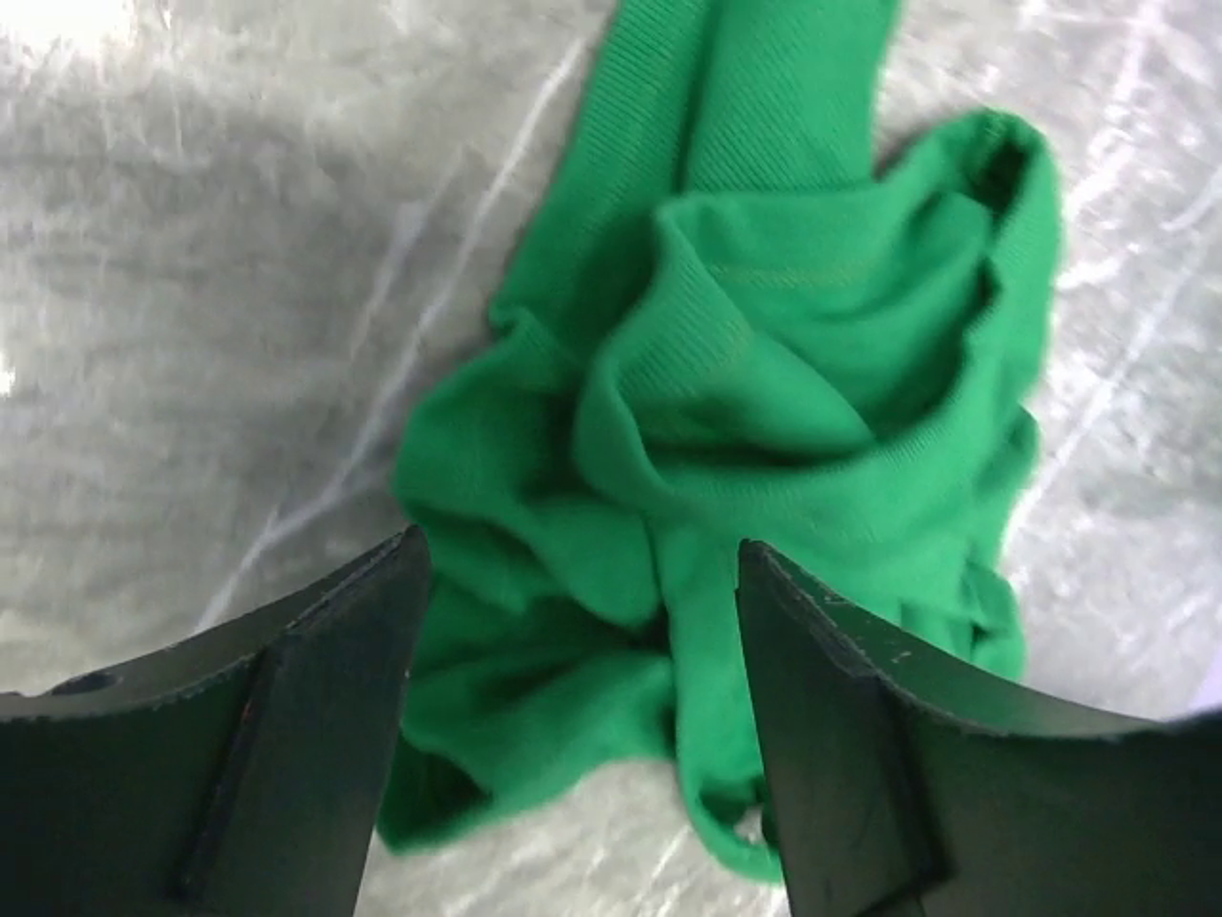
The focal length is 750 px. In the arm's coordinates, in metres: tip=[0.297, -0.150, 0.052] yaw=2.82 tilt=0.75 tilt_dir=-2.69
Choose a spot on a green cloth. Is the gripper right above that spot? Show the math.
Green cloth: pixel (778, 344)
Spot straight below the gripper: (516, 502)
Error right in the picture ≈ 0.064 m
Error up in the picture ≈ 0.032 m
Picture right, in the arm's axes = (cos(yaw), sin(yaw)) = (cos(2.82), sin(2.82)) = (-0.949, 0.316)
Picture up, in the arm's axes = (-sin(yaw), cos(yaw)) = (-0.316, -0.949)
Move = error right × picture right + error up × picture up = 0.064 × (-0.949, 0.316) + 0.032 × (-0.316, -0.949) = (-0.071, -0.010) m
Target = tip + move = (0.297, -0.150) + (-0.071, -0.010) = (0.226, -0.160) m
Distance to move = √((-0.071)² + (-0.010)²) = 0.072 m
Lined up (within 0.02 m)? 0.072 ≥ 0.02, so no
